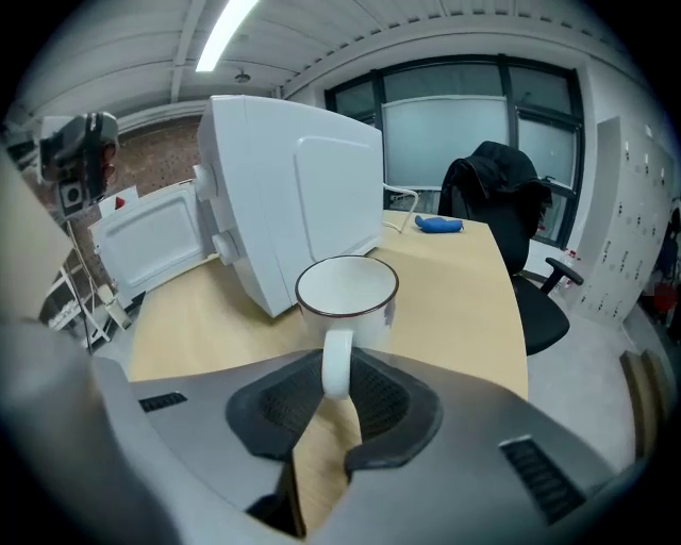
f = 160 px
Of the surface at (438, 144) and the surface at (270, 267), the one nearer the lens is the surface at (270, 267).
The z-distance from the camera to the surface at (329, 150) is 189 mm.
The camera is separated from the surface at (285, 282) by 199 mm.
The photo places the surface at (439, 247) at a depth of 354 mm.
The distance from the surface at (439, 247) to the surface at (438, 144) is 2322 mm.
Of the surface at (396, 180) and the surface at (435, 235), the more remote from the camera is the surface at (396, 180).
